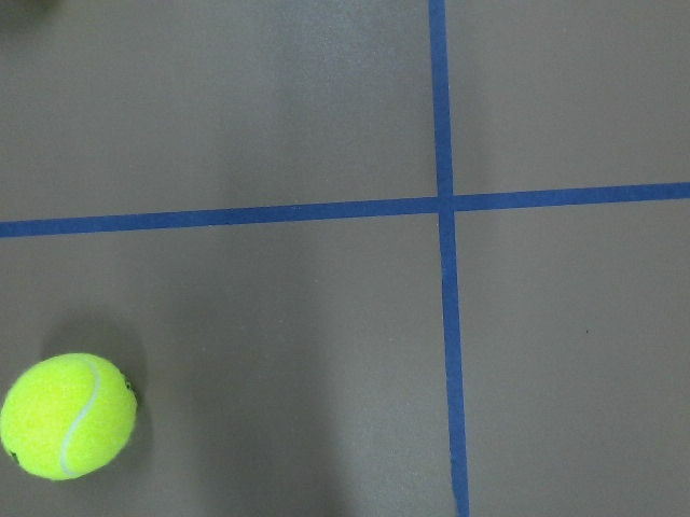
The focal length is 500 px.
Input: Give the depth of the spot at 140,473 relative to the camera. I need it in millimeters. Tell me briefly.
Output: Roughly 322mm from the viewpoint.
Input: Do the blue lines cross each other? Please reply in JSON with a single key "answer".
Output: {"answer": "yes"}
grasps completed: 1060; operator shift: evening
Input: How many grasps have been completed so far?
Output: 1060 grasps
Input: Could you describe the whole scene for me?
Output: The camera looks down on a smooth grey surface crossed by two blue lines, one running across the view and one running up and down. A fuzzy yellow-green tennis ball with a pale curved seam sits at the lower left. Soft shadows fall on the surface, and there is a dark blurry patch in the top left corner.
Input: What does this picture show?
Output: A bright yellow-green tennis ball rests on a plain grey surface marked with two crossing blue lines.
